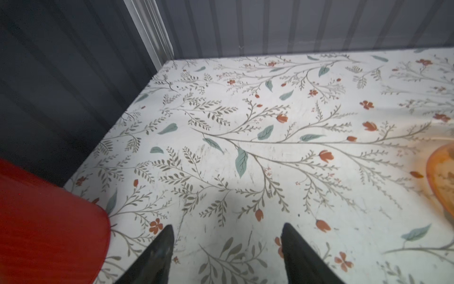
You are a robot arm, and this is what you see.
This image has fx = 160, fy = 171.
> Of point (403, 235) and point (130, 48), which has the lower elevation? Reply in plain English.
The one that's lower is point (403, 235).
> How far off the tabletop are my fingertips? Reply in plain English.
The fingertips are 0.066 m off the tabletop.
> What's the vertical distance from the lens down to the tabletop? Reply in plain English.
The lens's height over the tabletop is 0.170 m.
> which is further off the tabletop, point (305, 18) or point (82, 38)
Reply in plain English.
Of point (305, 18) and point (82, 38), point (82, 38) is higher.
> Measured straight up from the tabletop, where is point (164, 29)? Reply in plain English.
Point (164, 29) is 0.051 m above the tabletop.
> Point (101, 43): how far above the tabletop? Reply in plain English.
Point (101, 43) is 0.083 m above the tabletop.
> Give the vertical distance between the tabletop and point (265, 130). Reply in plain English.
Point (265, 130) is 0.000 m above the tabletop.
